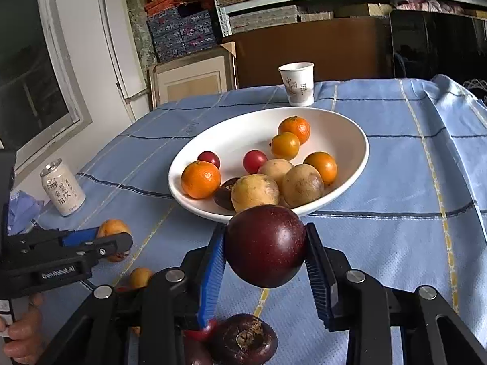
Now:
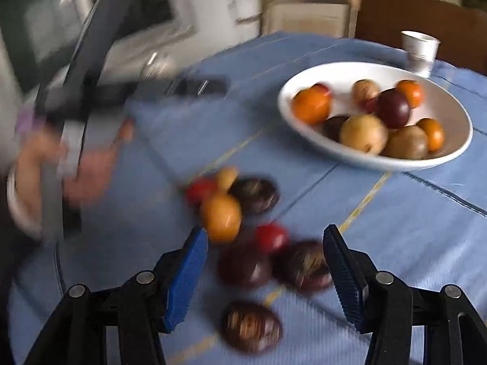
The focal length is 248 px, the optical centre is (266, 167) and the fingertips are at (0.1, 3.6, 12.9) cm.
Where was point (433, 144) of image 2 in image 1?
[327, 176]
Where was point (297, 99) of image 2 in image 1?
[185, 177]
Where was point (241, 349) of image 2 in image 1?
out of view
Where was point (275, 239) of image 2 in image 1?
[204, 326]
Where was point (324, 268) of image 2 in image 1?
[258, 339]
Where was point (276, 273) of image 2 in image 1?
[217, 358]
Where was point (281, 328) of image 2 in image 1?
out of view
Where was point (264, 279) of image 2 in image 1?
out of view
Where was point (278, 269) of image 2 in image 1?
[216, 355]
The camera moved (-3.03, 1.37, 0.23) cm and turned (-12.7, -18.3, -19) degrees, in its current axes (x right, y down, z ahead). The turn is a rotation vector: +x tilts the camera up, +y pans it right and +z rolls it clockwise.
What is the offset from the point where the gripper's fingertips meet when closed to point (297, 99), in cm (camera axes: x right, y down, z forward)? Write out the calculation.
Match in image 1: (185, 177)
Lens distortion: too large to triangulate
Estimated depth ≈ 27.7 cm
Right of the camera ≈ 3.6 cm
Down from the camera ≈ -7.9 cm
Offset = (right, down, depth) - fingertips = (3.6, -7.9, 27.7) - (0.1, 3.6, 12.9) = (3.5, -11.5, 14.8) cm
Would the fingertips close on that exact spot? no
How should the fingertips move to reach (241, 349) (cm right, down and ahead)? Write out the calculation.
Match in image 1: out of view, so can't triangulate
Estimated depth ≈ 12.1 cm
Right of the camera ≈ -1.6 cm
Down from the camera ≈ 11.2 cm
Offset = (right, down, depth) - fingertips = (-1.6, 11.2, 12.1) - (0.1, 3.6, 12.9) = (-1.7, 7.6, -0.8) cm
Would the fingertips close on that exact spot? no
